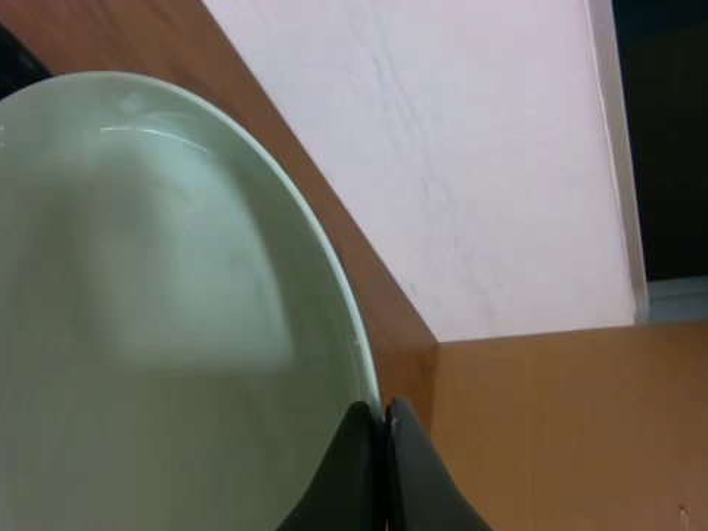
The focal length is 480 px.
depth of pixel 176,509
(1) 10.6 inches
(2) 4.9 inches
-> (2) 4.9 inches
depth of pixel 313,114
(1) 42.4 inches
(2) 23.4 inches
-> (2) 23.4 inches
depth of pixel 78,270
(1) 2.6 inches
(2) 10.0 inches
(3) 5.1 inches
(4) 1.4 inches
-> (3) 5.1 inches
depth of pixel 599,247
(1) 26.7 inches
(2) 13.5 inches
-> (1) 26.7 inches
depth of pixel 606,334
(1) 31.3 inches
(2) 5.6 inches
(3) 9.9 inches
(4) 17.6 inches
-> (1) 31.3 inches
